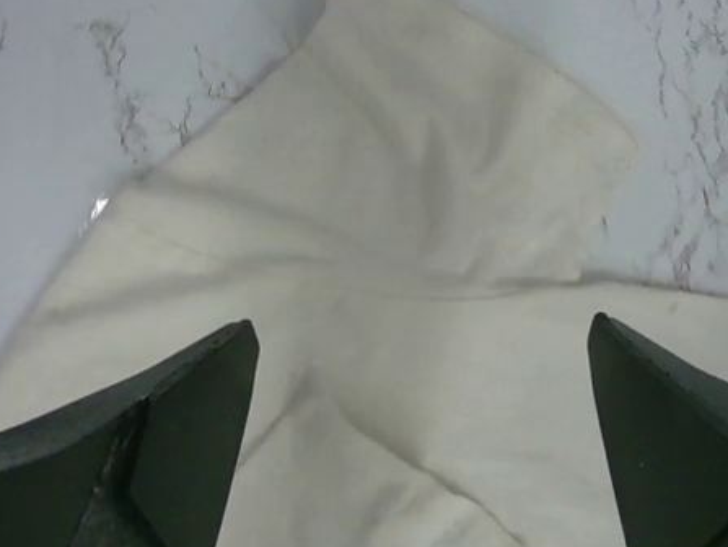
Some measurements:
<question>If you measured from the camera, would pixel [276, 373] or pixel [109, 420] be closer?</question>
<answer>pixel [109, 420]</answer>
<question>Estimate the distance from the camera to pixel [572, 370]. Give it in cm. A rough figure will do. Digits only.</question>
<answer>35</answer>
<question>What's the 3D distance pixel [619, 131] to pixel [572, 370] (cm)? A rough figure will do. Digits only.</question>
<answer>13</answer>
<question>Nearer to camera: pixel [619, 131], or pixel [150, 46]?</question>
<answer>pixel [150, 46]</answer>
<question>Depth estimate for pixel [559, 236], please. Give it in cm. A rough figure will do. Digits only.</question>
<answer>33</answer>
<question>camera to pixel [88, 150] distance pls
Give it in cm. A rough figure will do. Digits only.</question>
<answer>28</answer>
